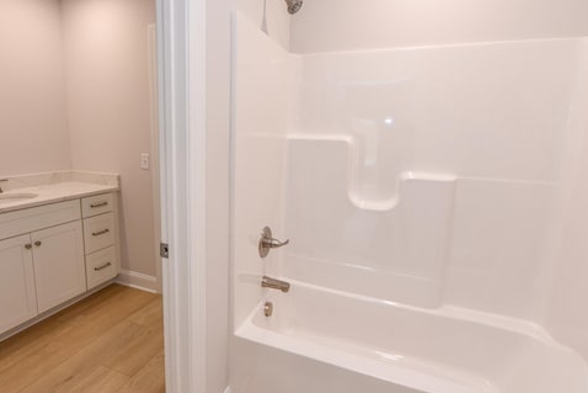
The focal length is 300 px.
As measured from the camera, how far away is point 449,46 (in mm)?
1653

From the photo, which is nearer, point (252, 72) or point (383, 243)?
point (252, 72)

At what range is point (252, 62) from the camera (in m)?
1.33

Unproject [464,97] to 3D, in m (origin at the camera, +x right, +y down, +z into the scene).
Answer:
(0.87, -0.52, 1.68)

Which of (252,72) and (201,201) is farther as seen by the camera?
(252,72)

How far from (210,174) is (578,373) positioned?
5.60 ft

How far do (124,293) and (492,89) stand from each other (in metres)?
2.89

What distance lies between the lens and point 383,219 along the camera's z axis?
1.83 m

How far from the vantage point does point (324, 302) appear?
1899mm

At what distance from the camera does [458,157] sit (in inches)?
68.1

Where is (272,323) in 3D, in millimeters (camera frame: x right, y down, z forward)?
(-140, 728, 1761)

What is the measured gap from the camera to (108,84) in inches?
88.9

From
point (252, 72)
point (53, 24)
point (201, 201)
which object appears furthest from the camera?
point (53, 24)

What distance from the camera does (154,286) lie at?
245 centimetres

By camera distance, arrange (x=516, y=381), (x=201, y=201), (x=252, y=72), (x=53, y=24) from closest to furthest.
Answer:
(x=201, y=201) → (x=252, y=72) → (x=516, y=381) → (x=53, y=24)

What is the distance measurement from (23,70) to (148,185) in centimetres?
128

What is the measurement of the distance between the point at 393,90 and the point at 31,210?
2.35 meters

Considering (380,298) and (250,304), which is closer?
(250,304)

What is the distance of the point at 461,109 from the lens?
66.8 inches

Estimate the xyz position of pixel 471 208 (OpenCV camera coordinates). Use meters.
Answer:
(0.93, 0.06, 1.75)

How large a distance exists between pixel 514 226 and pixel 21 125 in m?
3.33

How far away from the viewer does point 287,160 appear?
193 centimetres

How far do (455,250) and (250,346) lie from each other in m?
1.22
